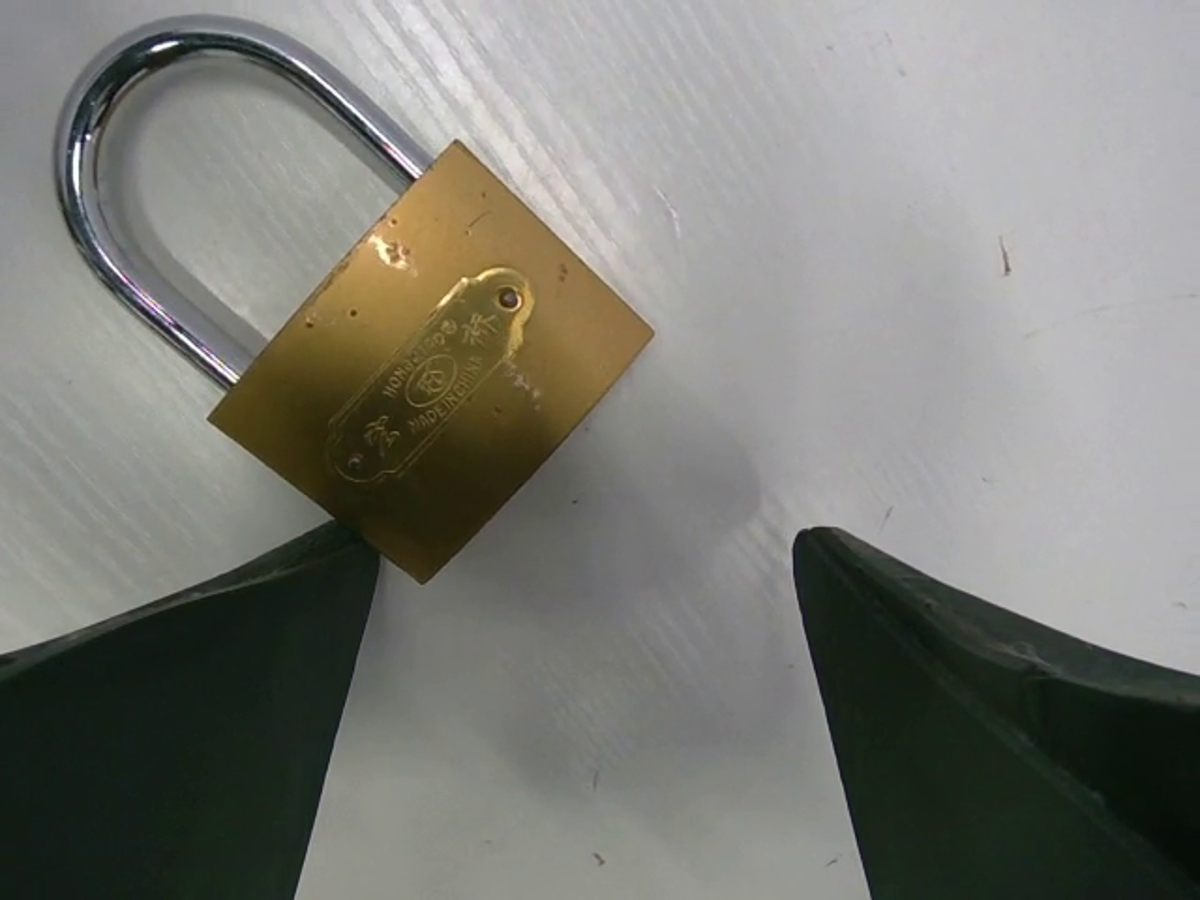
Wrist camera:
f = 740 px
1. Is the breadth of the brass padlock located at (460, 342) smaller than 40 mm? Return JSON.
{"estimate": false}
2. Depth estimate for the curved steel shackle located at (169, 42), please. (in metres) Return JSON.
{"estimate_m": 0.123}
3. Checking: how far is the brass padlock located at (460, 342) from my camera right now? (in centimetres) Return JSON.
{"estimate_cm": 13.0}
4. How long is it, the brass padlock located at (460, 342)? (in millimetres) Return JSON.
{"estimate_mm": 101}
